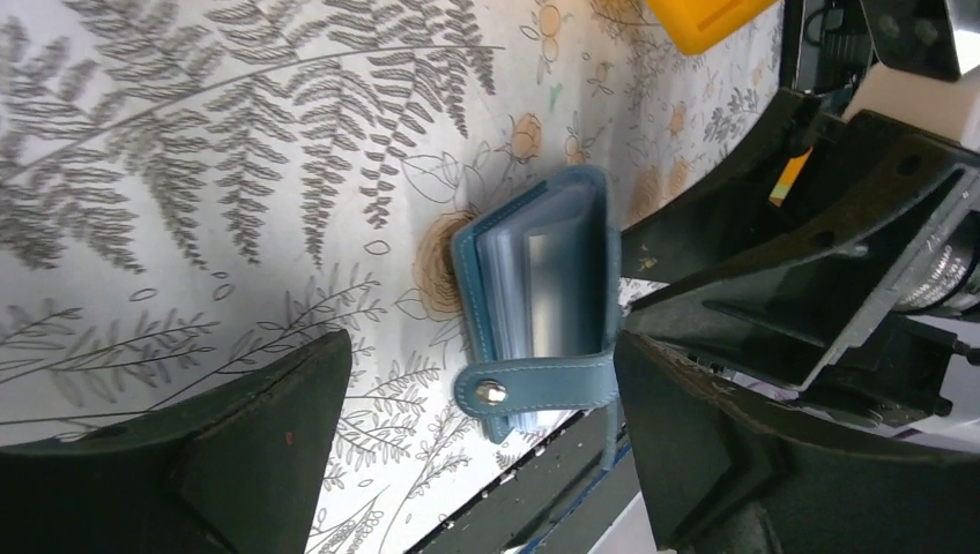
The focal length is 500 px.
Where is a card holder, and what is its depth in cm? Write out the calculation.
Position in the image: (535, 253)
Endpoints: (535, 185), (538, 410)
Size in the image = √((538 - 535)² + (410 - 185)²) = 225 px
Real size ≈ 8.5 cm
Distance from the camera = focal length × real size / size in the image = 500 × 8.5 / 225 = 18.9 cm
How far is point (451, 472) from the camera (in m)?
0.209
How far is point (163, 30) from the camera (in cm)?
10.1
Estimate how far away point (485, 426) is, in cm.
22.0
